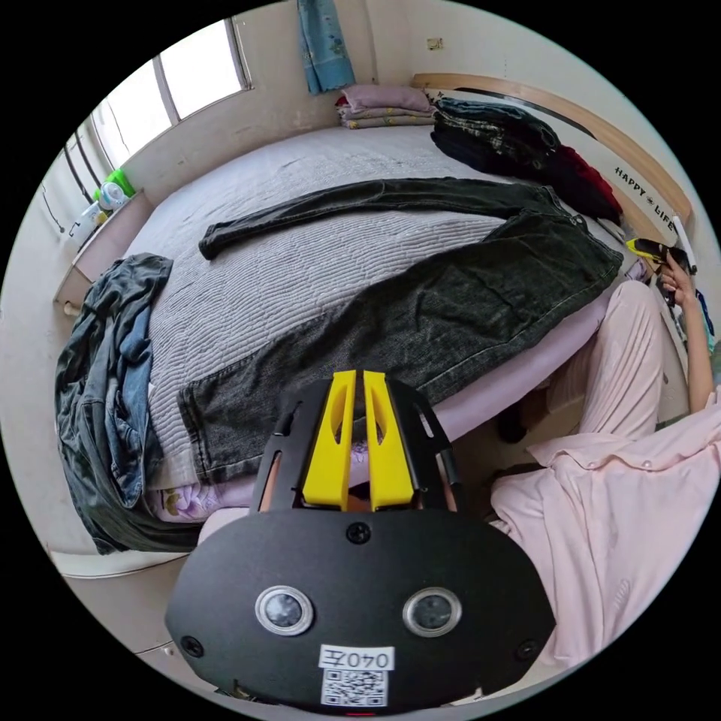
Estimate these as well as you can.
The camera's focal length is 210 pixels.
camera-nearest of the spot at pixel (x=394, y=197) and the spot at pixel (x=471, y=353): spot at pixel (x=471, y=353)
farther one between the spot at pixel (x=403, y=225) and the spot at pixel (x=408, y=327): spot at pixel (x=403, y=225)
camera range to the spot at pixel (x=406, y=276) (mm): 281
